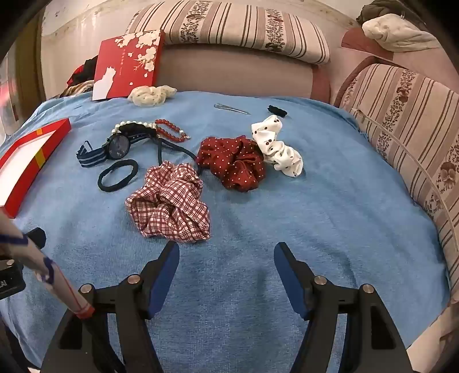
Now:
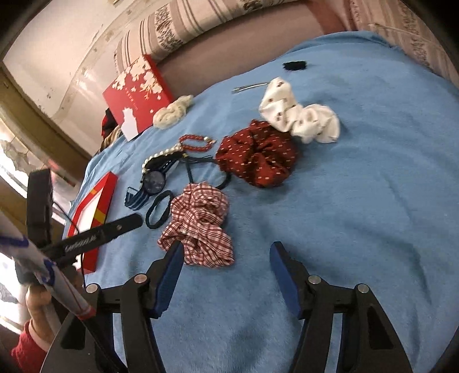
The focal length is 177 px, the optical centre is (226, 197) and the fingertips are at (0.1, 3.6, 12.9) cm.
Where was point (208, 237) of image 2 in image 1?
[194, 208]
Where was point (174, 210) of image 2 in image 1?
[152, 176]
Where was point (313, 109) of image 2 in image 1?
[291, 149]
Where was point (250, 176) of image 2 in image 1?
[226, 176]
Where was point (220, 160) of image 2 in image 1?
[203, 153]
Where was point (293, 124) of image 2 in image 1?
[275, 152]
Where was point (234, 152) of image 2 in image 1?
[222, 151]
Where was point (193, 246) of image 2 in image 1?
[169, 214]
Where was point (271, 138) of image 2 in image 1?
[253, 154]
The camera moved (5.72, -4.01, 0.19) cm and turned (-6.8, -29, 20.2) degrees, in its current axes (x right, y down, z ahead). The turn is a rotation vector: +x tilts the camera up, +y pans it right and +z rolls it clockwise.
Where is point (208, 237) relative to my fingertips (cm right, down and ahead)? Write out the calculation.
In image 1: (194, 208)
Lens distortion: small
With the camera's turn undone = (194, 208) rotated by (6.8, 29, -20.2) degrees = (286, 181)
Disparity in x = 286 - 208 = 78 px
Pixels from centre = 286 - 226 = 60 px
Depth = (focal length * move right - pixels from centre * move ahead) / disparity = (177 * 5.72 - 60 * 0.19) / 78 = (1012.44 - 11.4) / 78 = 1001.04 / 78 = 12.8 cm
Right of the camera = (x - centre x) * depth / focal length = (208 - 226) * 12.8 / 177 = -1.3 cm
Down from the camera = (y - centre y) * depth / focal length = (237 - 197) * 12.8 / 177 = 2.9 cm
Offset = (right, down, depth) - fingertips = (-1.3, 2.9, 12.8) - (0.1, 3.6, 12.9) = (-1.4, -0.7, -0.1) cm
Would closing now pinch that exact spot? yes
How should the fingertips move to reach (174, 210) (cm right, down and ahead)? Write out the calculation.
In image 1: (152, 176)
Lens distortion: small
With the camera's turn undone = (152, 176) rotated by (6.8, 29, -20.2) degrees = (237, 167)
Disparity in x = 237 - 174 = 63 px
Pixels from centre = 237 - 226 = 11 px
Depth = (focal length * move right - pixels from centre * move ahead) / disparity = (177 * 5.72 - 11 * 0.19) / 63 = (1012.44 - 2.09) / 63 = 1010.35 / 63 = 16.0 cm
Right of the camera ≈ -4.9 cm
Down from the camera ≈ 1.2 cm
Offset = (right, down, depth) - fingertips = (-4.9, 1.2, 16.0) - (0.1, 3.6, 12.9) = (-5.0, -2.4, 3.1) cm
Would closing now pinch that exact spot? no
